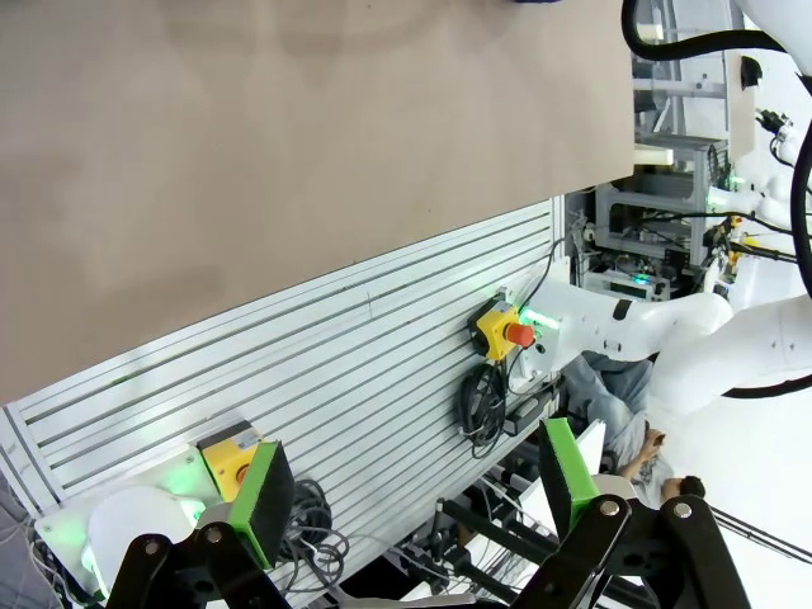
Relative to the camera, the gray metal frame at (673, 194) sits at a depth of 229.9 centimetres.
